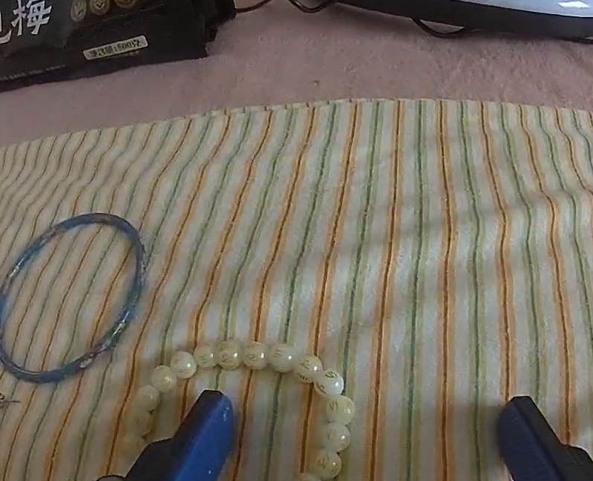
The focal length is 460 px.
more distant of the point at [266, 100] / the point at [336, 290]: point at [266, 100]
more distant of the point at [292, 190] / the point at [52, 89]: point at [52, 89]
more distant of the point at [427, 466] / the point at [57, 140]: point at [57, 140]
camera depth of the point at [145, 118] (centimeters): 22.3
